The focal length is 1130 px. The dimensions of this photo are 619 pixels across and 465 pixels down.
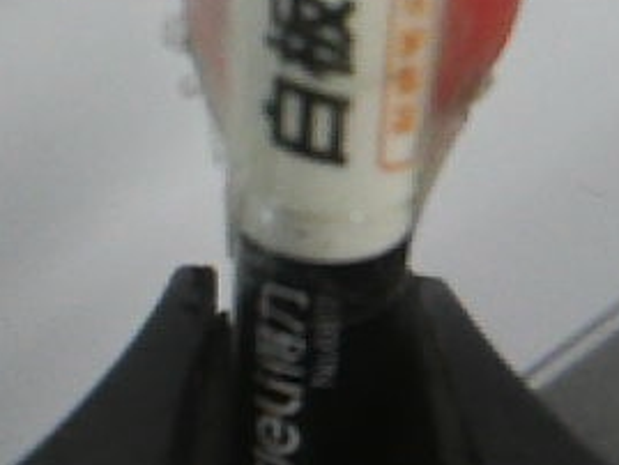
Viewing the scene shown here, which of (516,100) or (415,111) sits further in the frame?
(516,100)

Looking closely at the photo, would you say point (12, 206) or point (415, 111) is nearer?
point (415, 111)

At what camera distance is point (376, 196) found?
0.303ft

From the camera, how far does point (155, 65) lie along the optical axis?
24.4cm

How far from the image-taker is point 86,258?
0.895 feet

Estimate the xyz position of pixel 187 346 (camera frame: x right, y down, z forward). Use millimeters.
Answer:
(-11, 10, 105)

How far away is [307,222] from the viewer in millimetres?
93

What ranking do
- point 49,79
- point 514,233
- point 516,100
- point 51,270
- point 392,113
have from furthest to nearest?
point 514,233 > point 516,100 > point 51,270 > point 49,79 > point 392,113

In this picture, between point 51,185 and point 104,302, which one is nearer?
point 51,185

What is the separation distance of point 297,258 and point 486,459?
2.2 cm

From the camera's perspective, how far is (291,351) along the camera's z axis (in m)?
0.10

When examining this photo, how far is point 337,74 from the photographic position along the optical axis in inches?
3.32

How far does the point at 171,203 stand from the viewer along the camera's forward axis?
0.27 metres

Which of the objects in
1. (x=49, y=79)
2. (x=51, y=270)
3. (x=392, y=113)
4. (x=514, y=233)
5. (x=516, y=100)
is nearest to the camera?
(x=392, y=113)

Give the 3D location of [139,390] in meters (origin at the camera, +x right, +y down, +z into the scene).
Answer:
(-0.014, 0.013, 0.096)

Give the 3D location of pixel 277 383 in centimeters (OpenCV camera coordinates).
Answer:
(-0.3, 1.3, 10.4)

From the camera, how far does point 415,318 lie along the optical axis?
11.0 cm

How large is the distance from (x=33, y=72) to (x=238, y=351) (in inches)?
5.55

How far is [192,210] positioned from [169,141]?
2.4 centimetres

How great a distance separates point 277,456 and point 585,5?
0.22 meters

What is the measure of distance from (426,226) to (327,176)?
0.24 metres

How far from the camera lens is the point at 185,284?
0.12 meters

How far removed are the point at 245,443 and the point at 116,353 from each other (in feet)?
0.64
